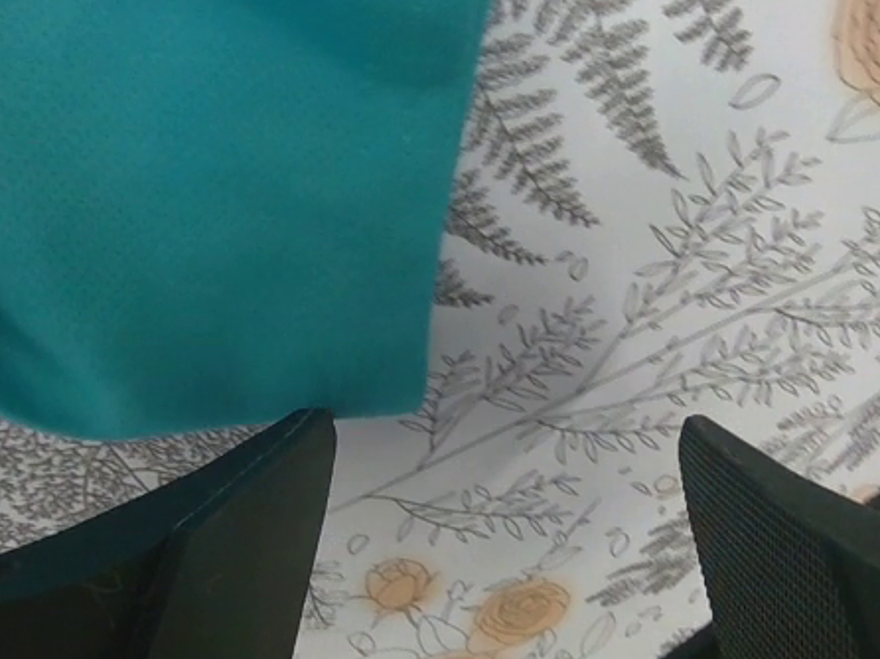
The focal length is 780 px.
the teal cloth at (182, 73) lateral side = left
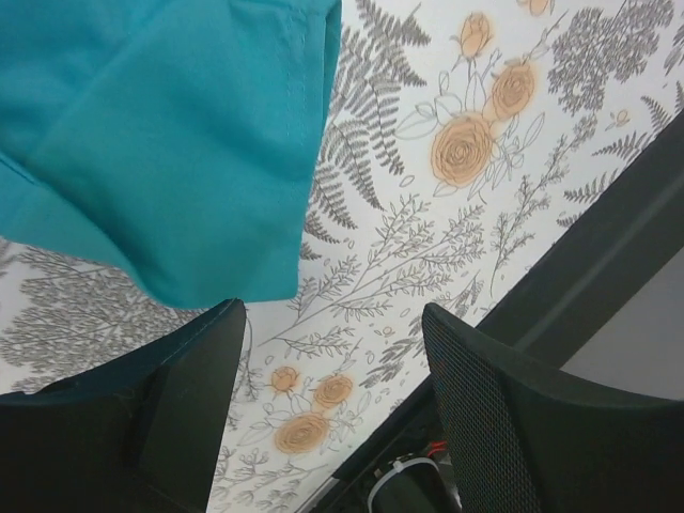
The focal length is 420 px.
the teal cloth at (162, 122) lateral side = left
